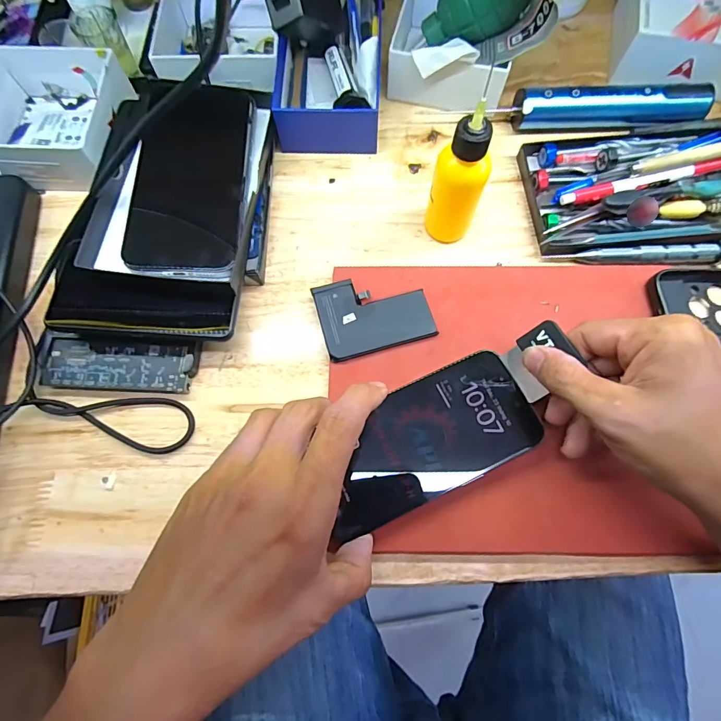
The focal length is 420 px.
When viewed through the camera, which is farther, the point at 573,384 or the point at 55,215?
the point at 55,215

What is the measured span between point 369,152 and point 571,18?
25.6 centimetres

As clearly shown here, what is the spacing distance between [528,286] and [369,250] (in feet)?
0.397

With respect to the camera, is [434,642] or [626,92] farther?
[434,642]

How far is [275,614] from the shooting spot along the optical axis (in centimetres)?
17.1

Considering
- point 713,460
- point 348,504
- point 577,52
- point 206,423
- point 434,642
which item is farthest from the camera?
point 434,642

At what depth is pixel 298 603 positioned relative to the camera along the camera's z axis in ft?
0.587

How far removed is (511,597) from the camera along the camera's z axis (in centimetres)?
40.4

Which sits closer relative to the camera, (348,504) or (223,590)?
(223,590)

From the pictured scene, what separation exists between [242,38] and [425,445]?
0.412 m

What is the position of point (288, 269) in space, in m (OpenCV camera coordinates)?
(-0.055, -0.069, 0.320)

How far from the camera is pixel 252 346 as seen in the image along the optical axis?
30.0cm

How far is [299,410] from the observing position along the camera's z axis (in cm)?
21.2

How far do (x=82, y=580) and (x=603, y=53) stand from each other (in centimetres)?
58.4

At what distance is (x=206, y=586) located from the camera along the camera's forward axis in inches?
6.40

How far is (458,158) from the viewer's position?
0.851ft

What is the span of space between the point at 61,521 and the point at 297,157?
0.318 meters

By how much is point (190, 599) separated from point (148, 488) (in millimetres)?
130

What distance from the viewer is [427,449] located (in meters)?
0.254

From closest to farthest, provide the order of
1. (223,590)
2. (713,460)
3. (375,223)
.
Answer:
(223,590), (713,460), (375,223)

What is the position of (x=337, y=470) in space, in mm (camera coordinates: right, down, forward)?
(-10, 48, 182)

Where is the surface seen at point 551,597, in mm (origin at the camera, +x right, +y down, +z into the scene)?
(169, 210, 371)

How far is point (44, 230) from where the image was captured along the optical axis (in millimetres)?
337
